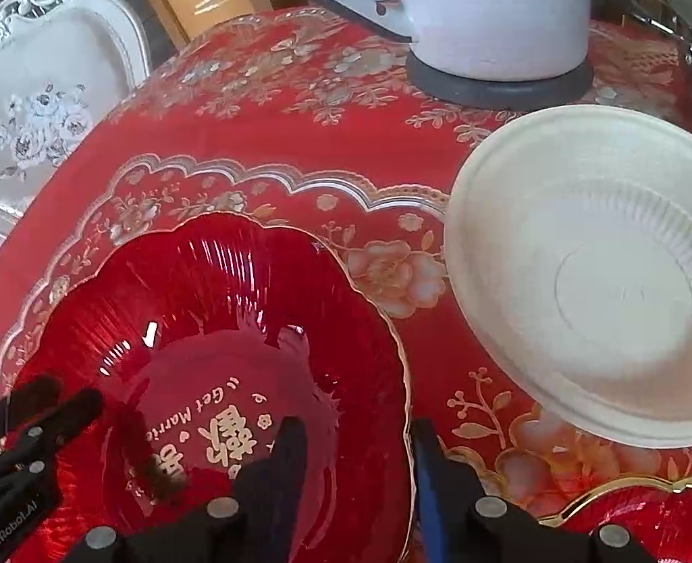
1. Depth to the cream plastic bowl located at (x=624, y=276), please. Report lengths in inches. Digits only.
6.2
2. Please compute the straight-line distance between point (x=685, y=162) and the cream plastic bowl located at (x=624, y=276). Report lengths in inches. Digits only.
2.5
3. Find the distance between point (x=223, y=82) and the camera. Report lengths in inches. Digits only.
14.3
4. Tell me how far into the scene point (x=611, y=328) sits, measured from the camera. Report lengths in inches. Digits only.
5.8
5. How far into the scene is point (x=341, y=328), counting from the camera (inches)? Digits only.
5.9
6. Range to point (x=685, y=162) (inches)? Digits only.
5.3
7. farther from camera: point (x=464, y=76) or point (x=436, y=292)?
point (x=464, y=76)
8. Let me know the depth of point (x=175, y=279). Report lengths in inches. Digits only.
7.2
